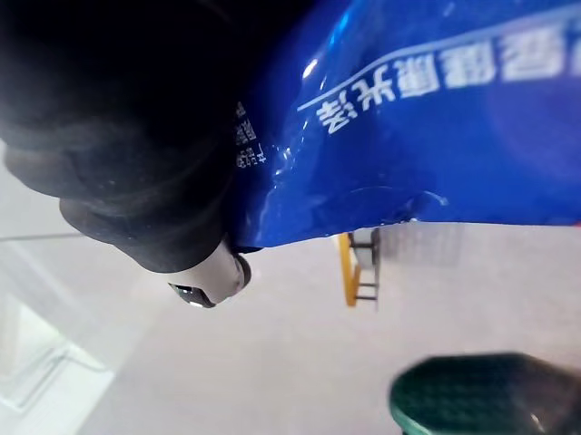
The photo places the blue tube at column 436, row 117 at a depth of 5.7 centimeters.
In this image, the depth of the surface at column 519, row 334 is roughly 55.5 centimeters.
In this image, the depth of the surface at column 529, row 295 is roughly 48.7 centimeters.
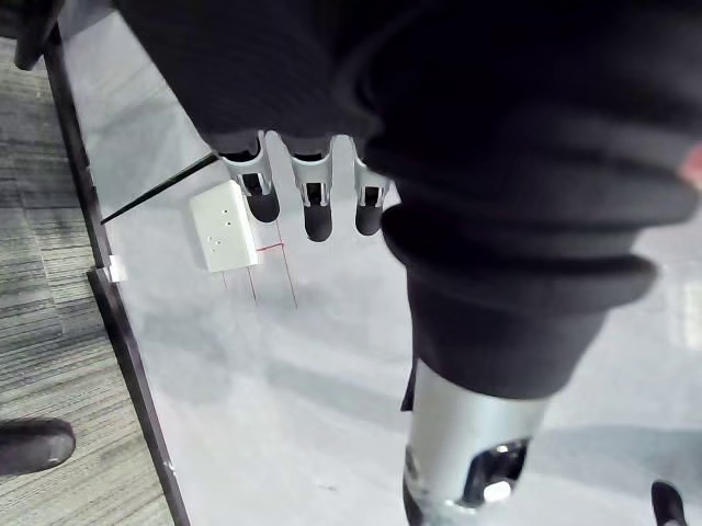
The photo places the black skirting strip at column 121, row 350 at a depth of 57.7 centimeters.
In this image, the depth of the surface at column 452, row 373 is roughly 7.4 centimeters.
In this image, the depth of the surface at column 63, row 269 is roughly 53.2 centimeters.
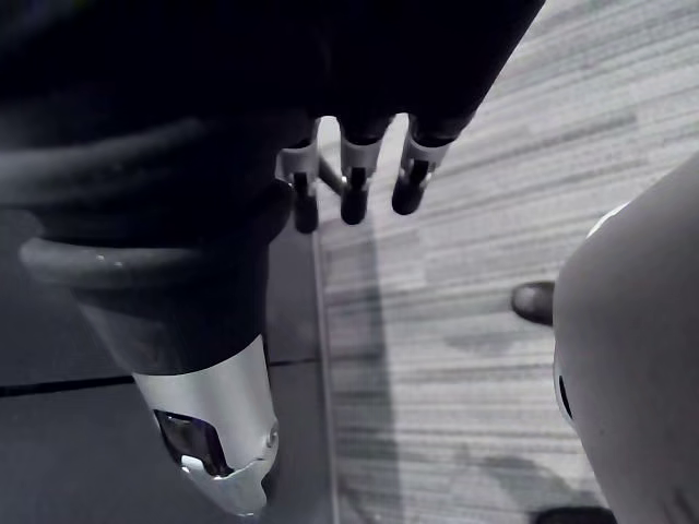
The photo places the surface at column 329, row 314 at a depth of 74.0 centimeters.
In this image, the depth of the wood-grain floor at column 524, row 164 is roughly 58.9 centimeters.
In this image, the depth of the surface at column 253, row 417 is roughly 7.7 centimeters.
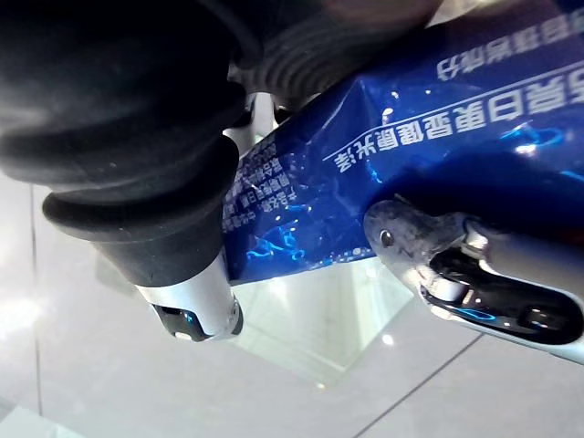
The photo places the blue tube at column 429, row 137 at a depth of 8.4 centimeters.
In this image, the depth of the surface at column 167, row 255 is roughly 8.7 centimeters.
In this image, the depth of the surface at column 511, row 151 is roughly 7.3 centimeters.
